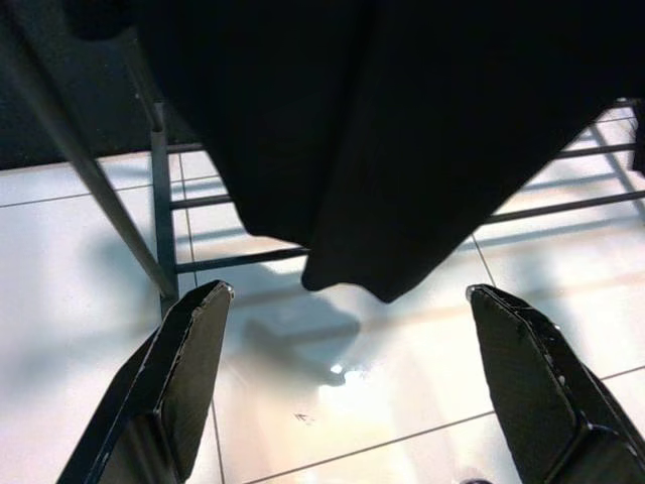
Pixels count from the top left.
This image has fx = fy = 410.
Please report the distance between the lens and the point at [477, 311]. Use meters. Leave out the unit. 0.110
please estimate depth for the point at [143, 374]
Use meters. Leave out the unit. 0.072
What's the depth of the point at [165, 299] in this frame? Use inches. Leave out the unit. 26.9
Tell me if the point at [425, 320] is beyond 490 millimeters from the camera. yes
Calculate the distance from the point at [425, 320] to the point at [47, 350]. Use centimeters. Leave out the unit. 63.3
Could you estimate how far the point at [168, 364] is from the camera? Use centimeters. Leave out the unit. 7.4
